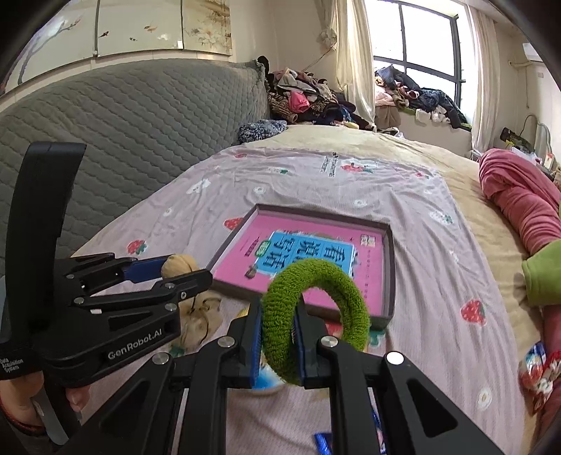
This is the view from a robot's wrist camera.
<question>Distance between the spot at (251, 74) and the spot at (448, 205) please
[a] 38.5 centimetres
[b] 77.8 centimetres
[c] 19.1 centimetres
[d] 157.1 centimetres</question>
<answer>[d]</answer>
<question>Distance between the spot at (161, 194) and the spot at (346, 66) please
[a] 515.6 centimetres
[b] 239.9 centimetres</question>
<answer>[b]</answer>
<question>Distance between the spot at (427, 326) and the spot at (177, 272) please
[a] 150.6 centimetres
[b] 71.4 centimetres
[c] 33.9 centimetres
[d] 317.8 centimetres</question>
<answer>[c]</answer>
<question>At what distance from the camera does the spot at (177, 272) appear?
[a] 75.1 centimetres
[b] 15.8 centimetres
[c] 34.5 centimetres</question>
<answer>[b]</answer>
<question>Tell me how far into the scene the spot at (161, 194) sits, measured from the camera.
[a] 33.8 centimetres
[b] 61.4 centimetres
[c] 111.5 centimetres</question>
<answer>[b]</answer>
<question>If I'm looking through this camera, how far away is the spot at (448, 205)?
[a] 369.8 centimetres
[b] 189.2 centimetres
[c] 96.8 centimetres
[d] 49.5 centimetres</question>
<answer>[d]</answer>
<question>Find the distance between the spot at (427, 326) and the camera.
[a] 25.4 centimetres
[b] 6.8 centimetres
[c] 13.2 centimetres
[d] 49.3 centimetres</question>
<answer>[a]</answer>
